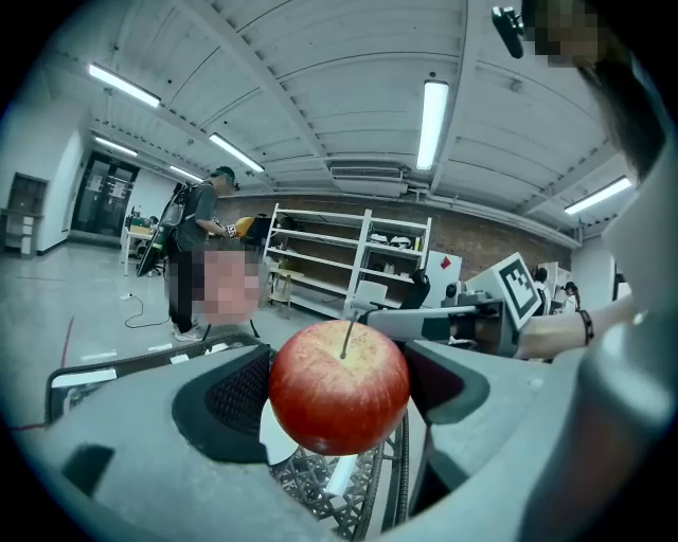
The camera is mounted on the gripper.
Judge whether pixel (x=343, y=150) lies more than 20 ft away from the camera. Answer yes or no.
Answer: No
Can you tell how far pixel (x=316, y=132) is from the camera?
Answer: Approx. 6.9 ft
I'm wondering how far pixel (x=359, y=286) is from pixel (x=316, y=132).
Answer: Approx. 8.6 ft
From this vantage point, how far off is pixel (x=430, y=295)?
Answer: Approx. 7.4 ft
